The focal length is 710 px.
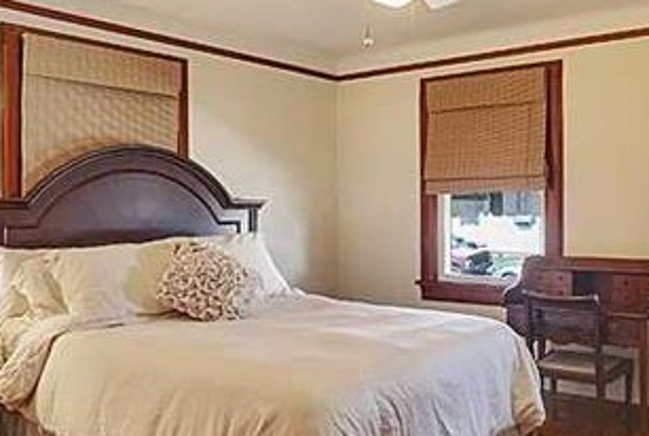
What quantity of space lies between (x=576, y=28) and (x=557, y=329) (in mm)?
1851

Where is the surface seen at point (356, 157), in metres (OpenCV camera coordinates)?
(0.26, -0.46, 5.46)

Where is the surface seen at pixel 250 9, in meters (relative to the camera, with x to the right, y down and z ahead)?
(-0.41, -1.21, 4.22)

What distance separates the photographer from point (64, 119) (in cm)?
402

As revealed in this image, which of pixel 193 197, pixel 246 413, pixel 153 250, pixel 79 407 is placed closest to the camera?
pixel 246 413

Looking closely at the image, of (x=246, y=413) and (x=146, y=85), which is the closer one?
(x=246, y=413)

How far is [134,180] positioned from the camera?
4.17m

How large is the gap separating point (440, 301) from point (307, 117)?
1682mm

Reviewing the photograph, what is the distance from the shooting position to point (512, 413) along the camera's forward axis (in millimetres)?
3001

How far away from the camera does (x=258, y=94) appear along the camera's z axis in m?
4.98

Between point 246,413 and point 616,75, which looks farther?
point 616,75

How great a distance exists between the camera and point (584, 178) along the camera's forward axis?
165 inches

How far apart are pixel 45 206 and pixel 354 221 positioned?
232 cm

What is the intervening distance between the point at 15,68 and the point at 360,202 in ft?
8.19

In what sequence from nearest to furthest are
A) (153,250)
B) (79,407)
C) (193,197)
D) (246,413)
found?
(246,413) < (79,407) < (153,250) < (193,197)

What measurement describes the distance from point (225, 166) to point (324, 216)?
1021mm

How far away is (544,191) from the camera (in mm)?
4372

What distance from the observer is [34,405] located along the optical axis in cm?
312

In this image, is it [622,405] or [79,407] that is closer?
[79,407]

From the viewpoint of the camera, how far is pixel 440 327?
3026mm

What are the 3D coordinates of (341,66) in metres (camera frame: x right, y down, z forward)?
(0.15, -1.16, 5.48)

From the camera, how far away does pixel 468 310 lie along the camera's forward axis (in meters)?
4.80

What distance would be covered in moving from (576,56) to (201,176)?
2416mm
